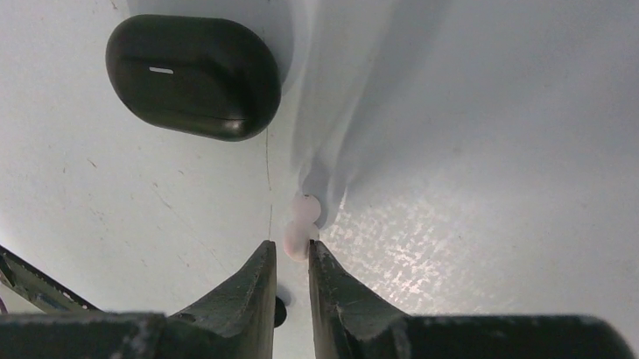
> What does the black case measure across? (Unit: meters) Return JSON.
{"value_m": 0.038}
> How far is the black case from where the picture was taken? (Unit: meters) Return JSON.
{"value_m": 0.112}
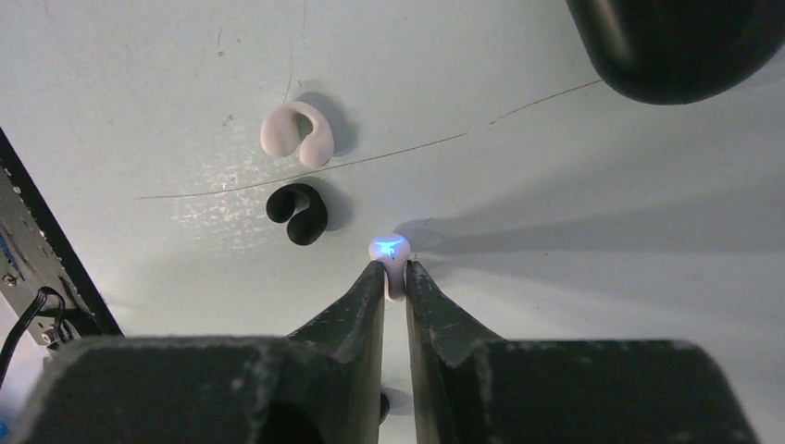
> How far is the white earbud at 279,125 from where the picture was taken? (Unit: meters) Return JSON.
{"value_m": 0.147}
